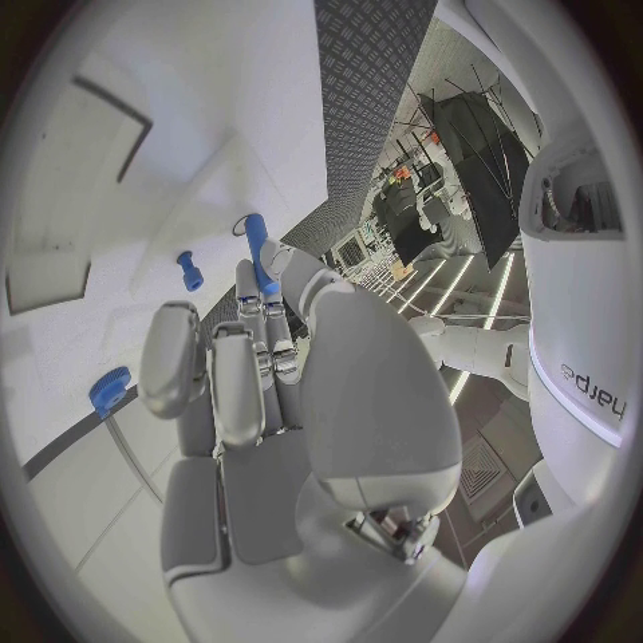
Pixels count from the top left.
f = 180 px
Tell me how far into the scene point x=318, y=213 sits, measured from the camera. About 23.5 cm.
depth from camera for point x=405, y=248 Roughly 261.6 cm.
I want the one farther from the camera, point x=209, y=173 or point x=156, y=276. Point x=156, y=276, by depth.
